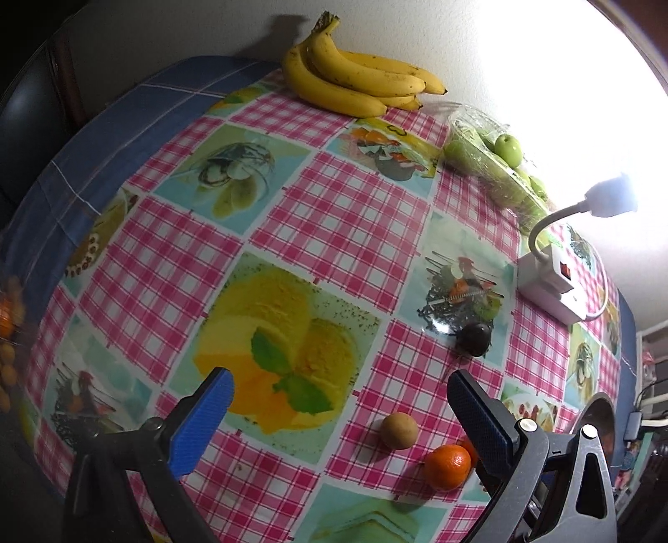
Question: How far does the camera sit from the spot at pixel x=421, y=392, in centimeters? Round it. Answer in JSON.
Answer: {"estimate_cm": 17}

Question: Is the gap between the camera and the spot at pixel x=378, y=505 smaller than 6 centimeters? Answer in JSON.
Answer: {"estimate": false}

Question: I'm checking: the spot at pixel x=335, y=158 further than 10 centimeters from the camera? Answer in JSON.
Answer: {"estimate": true}

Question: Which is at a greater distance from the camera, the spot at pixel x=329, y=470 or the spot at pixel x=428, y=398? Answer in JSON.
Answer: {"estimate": "spot at pixel x=428, y=398"}

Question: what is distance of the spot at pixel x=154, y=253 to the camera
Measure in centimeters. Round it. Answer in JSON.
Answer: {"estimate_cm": 16}

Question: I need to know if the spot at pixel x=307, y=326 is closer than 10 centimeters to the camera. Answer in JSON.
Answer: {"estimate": false}

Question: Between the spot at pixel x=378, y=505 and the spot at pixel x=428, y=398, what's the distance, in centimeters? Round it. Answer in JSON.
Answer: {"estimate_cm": 9}

